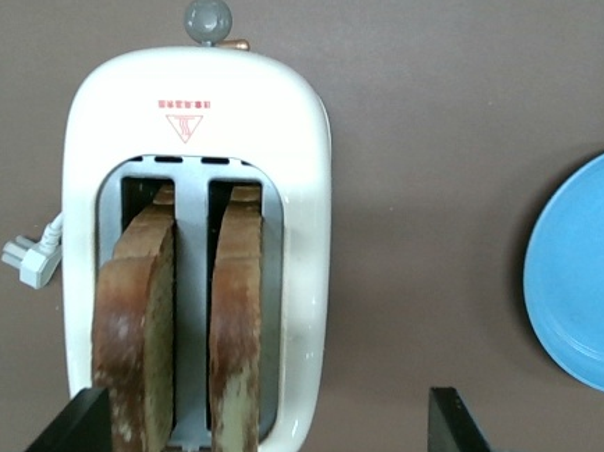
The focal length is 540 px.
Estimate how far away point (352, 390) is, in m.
0.436
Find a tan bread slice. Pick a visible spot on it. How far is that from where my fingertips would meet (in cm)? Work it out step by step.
Where the fingertips would meet: at (271, 398), depth: about 16.4 cm
Tan bread slice: at (234, 334), depth: about 19.7 cm
Forward = object depth - fingertip depth = 19.7 - 16.4 = 3.3 cm
Right of the fingertips: about -1.6 cm
Down from the fingertips: about -1.1 cm
Total distance = sqrt(forward^2 + right^2 + down^2) = sqrt(3.3^2 + (-1.6)^2 + (-1.1)^2) = 3.8 cm
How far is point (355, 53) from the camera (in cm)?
39.9
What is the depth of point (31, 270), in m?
0.397
